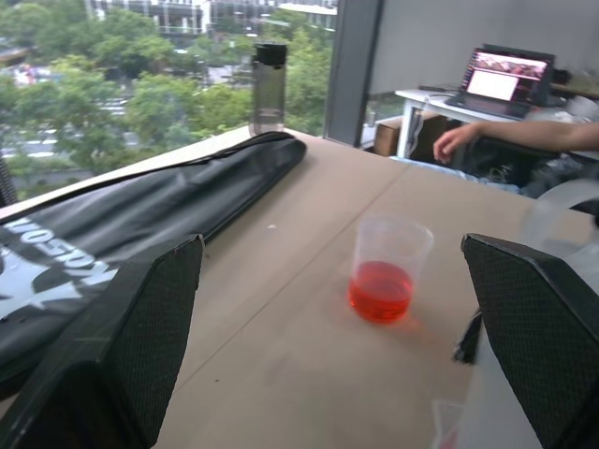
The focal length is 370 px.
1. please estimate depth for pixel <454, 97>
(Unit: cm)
About 119.3 centimetres.
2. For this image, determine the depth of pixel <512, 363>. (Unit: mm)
About 79 millimetres.
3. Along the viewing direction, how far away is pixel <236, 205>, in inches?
About 19.7 inches.
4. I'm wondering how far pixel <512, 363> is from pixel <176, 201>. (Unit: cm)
About 45.6 centimetres.
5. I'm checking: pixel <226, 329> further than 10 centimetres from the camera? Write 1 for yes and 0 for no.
1
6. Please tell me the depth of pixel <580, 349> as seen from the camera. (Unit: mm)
About 62 millimetres.
